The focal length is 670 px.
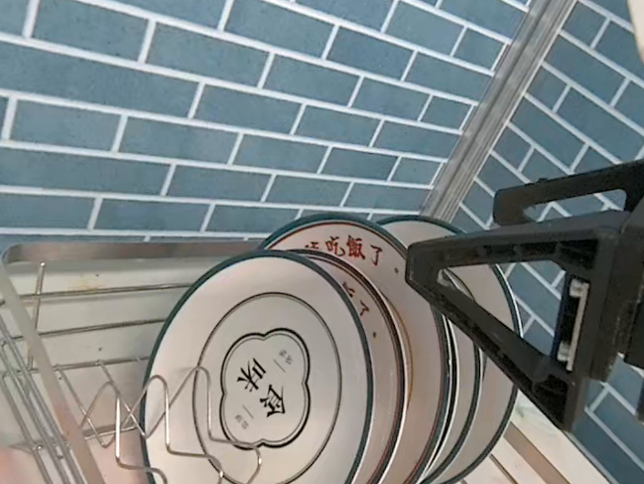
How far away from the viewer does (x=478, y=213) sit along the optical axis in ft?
3.006

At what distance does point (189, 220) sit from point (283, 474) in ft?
1.187

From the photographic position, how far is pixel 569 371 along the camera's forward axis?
0.196 metres

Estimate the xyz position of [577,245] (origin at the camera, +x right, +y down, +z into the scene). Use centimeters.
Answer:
(8.0, 0.2, 20.5)

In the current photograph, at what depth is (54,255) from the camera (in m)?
0.436

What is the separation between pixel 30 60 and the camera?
0.527 meters

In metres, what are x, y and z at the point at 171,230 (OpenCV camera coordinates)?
(-0.155, -0.008, 0.706)

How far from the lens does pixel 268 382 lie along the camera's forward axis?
0.429 meters

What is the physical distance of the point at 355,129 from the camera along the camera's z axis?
777mm

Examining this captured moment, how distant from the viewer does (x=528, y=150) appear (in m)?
0.865

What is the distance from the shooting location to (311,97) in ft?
2.330

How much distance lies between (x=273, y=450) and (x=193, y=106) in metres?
0.335

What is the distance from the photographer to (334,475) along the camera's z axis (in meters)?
0.381

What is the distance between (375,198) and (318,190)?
10.2 cm

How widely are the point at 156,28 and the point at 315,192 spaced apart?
0.286m

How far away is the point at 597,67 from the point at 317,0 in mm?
374

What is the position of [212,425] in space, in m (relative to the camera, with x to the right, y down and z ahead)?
(-0.071, 0.116, 0.444)
